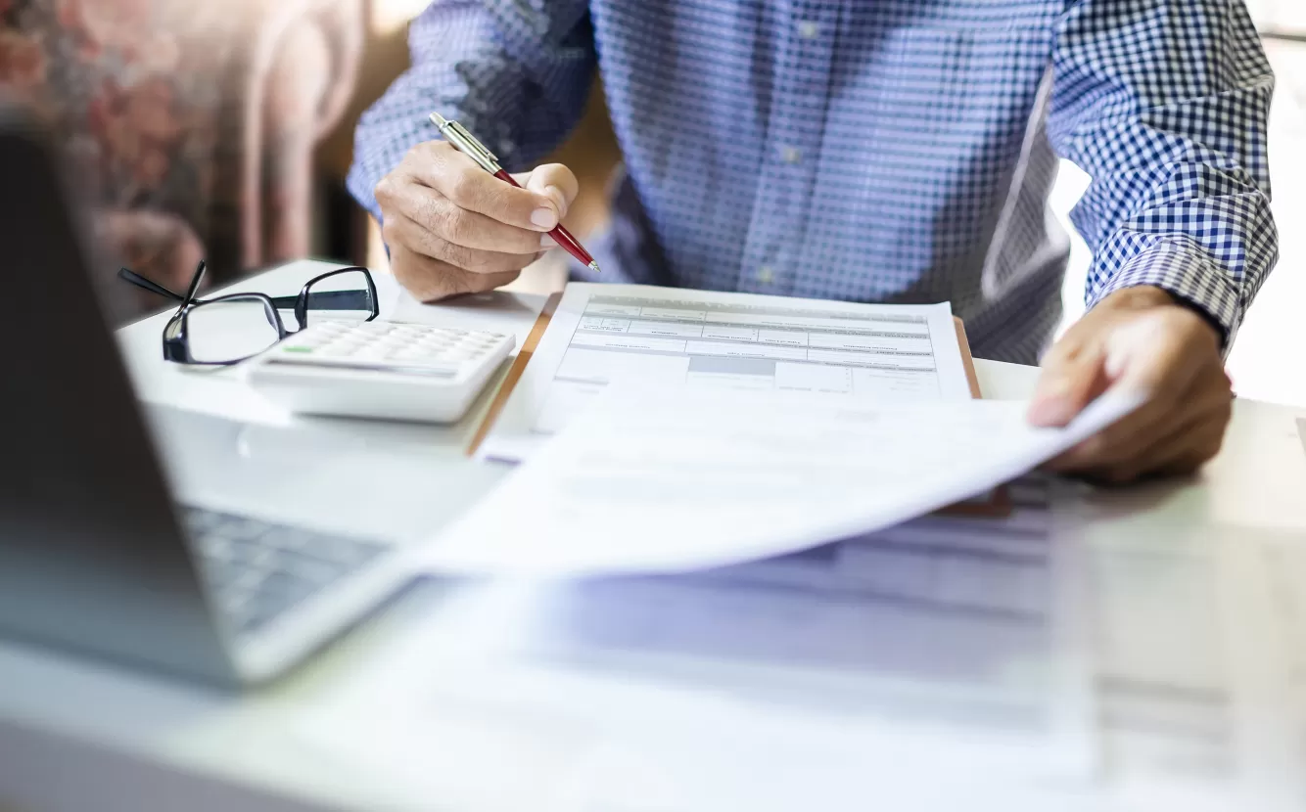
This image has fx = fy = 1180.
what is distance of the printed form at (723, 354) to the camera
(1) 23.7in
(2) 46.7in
1
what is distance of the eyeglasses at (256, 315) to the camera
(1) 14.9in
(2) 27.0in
2
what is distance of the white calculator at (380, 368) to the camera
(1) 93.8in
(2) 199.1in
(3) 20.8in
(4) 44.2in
3
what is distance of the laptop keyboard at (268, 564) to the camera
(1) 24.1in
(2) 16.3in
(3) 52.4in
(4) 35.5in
2
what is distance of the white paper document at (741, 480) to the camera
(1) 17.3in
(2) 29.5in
1
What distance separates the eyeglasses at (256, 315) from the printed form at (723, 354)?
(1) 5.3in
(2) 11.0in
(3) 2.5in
2
